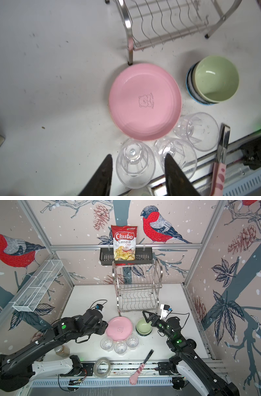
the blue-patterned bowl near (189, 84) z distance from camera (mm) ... 290
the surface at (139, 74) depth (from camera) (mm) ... 321
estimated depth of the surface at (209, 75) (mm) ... 307
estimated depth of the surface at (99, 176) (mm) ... 72
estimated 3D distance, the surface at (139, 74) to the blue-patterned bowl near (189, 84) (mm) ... 143
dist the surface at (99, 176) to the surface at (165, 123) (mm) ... 266
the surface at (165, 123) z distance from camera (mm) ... 309
